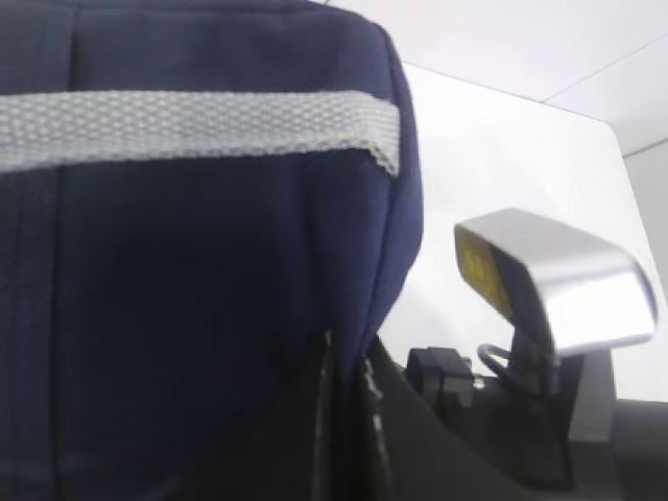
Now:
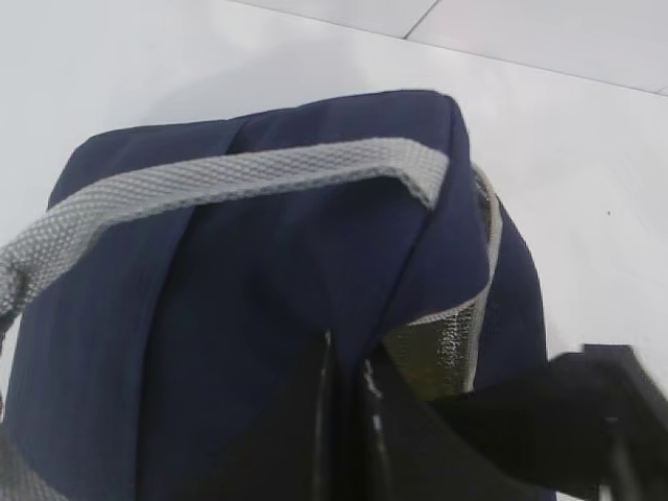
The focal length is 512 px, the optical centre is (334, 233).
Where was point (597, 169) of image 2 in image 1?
[485, 170]
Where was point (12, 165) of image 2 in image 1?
out of view
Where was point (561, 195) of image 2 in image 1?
[450, 194]
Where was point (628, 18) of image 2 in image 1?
[514, 27]
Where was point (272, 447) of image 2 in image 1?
on the gripper
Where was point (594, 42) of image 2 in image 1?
[484, 48]
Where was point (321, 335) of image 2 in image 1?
on the gripper
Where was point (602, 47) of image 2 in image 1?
[492, 54]
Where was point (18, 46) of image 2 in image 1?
out of view
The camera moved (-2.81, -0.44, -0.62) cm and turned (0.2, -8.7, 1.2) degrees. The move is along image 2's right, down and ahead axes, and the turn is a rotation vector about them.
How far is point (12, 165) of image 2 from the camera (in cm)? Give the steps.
In image 1: out of view, so can't triangulate
Depth ≈ 31.8 cm
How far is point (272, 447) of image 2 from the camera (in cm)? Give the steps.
In image 1: it moves with the camera, so can't triangulate
Depth ≈ 7.2 cm
